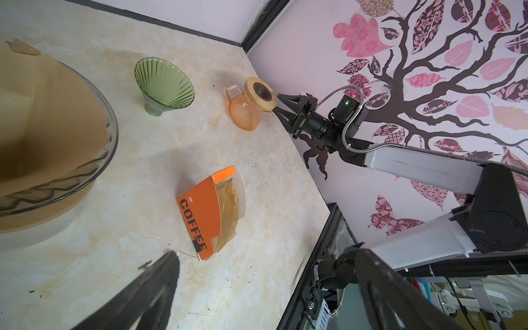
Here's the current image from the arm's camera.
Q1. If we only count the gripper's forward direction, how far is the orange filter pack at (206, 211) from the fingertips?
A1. ~163 mm

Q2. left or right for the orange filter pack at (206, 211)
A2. left

